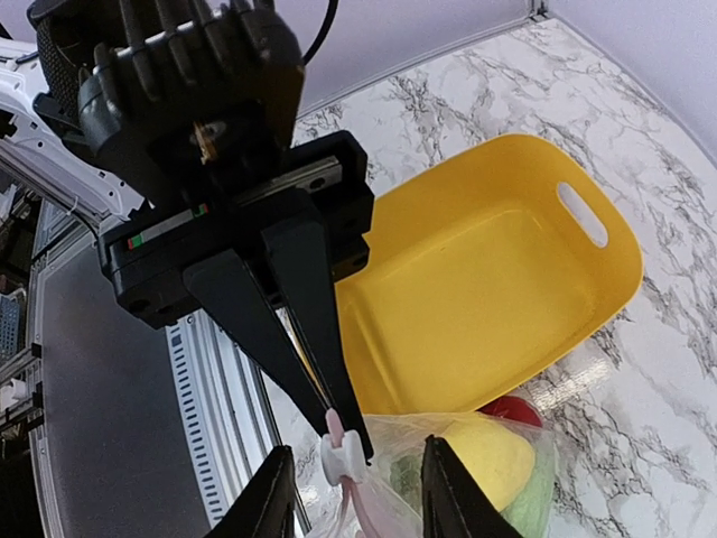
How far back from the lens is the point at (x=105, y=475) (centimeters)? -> Somewhere near 46.2 cm.
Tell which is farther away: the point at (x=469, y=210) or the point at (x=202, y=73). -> Looks like the point at (x=469, y=210).
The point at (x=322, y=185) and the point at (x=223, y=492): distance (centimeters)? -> That's roughly 43.8 cm.
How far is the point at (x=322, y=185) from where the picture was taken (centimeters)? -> About 13.8 cm.
